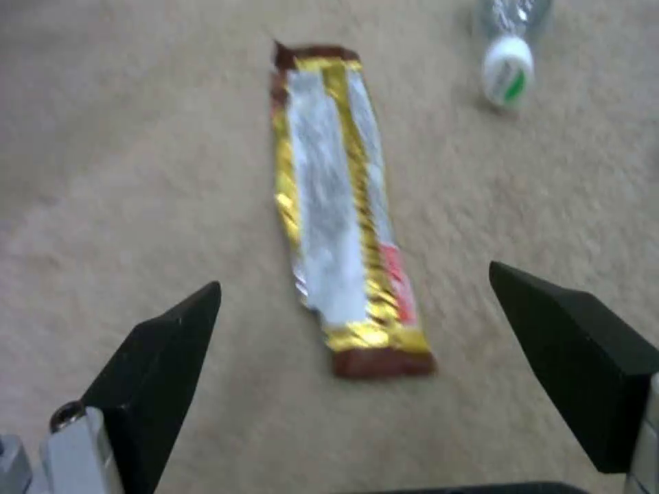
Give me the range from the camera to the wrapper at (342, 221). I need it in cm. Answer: 17.5
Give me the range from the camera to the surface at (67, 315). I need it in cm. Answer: 15.4
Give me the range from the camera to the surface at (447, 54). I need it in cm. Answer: 28.0
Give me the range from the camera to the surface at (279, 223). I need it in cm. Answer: 18.5
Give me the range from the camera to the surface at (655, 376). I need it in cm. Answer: 7.0
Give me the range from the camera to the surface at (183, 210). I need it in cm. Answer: 18.7
